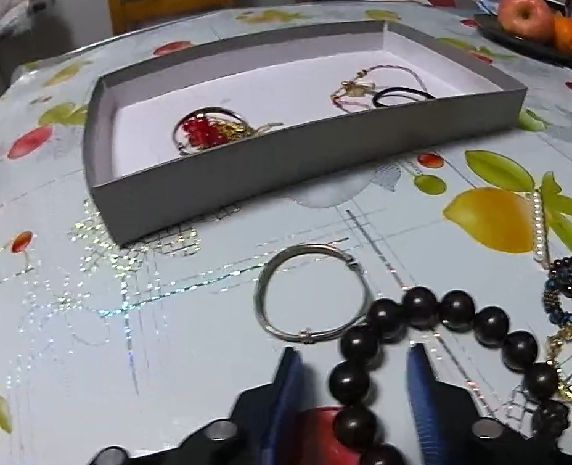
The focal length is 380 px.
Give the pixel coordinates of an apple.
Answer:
[525,13]

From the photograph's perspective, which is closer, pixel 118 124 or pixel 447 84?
pixel 118 124

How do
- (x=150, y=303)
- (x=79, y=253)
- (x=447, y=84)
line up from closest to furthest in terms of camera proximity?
(x=150, y=303)
(x=79, y=253)
(x=447, y=84)

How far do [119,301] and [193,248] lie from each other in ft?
0.142

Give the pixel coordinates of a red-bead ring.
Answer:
(204, 131)

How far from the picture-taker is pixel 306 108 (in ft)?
0.895

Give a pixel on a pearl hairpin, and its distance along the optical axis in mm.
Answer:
(540, 228), 171 mm

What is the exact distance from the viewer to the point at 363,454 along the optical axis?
9.9 centimetres

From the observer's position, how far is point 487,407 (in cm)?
11.0

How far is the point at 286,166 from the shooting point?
0.638 feet

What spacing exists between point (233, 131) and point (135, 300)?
13.1cm

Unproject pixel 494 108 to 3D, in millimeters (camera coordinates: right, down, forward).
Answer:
(141, -91, 228)

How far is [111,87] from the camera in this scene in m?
0.293

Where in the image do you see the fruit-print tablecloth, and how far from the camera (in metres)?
[49, 290], 0.166 metres

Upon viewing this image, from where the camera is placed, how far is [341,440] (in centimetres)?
10.4

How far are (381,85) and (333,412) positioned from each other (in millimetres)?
274

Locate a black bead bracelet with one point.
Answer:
[443,312]

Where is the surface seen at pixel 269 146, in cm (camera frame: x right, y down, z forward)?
(-0.9, -4.2, 18.1)

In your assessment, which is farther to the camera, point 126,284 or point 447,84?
point 447,84

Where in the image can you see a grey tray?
[294,153]

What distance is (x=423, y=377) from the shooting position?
96mm

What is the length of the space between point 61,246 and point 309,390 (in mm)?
157

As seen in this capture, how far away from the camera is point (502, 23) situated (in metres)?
0.425
